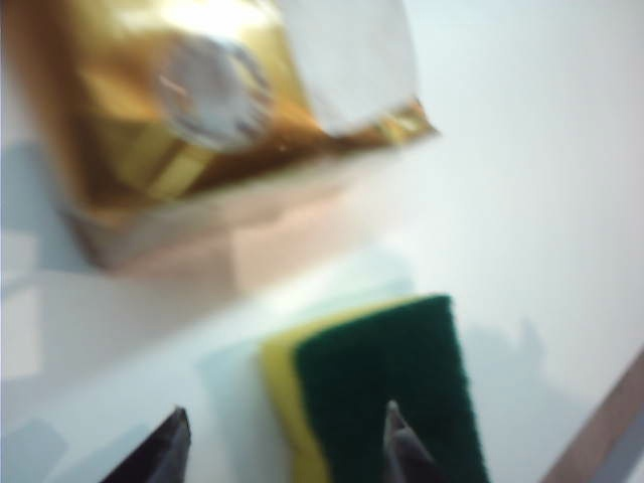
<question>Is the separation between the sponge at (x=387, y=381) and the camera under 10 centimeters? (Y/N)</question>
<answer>N</answer>
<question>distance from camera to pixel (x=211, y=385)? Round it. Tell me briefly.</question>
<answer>Its depth is about 15 centimeters.</answer>
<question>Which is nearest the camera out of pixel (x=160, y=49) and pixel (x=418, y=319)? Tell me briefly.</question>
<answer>Looks like pixel (x=160, y=49).</answer>
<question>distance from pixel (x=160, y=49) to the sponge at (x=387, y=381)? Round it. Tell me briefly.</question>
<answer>I'd say 11 centimeters.</answer>
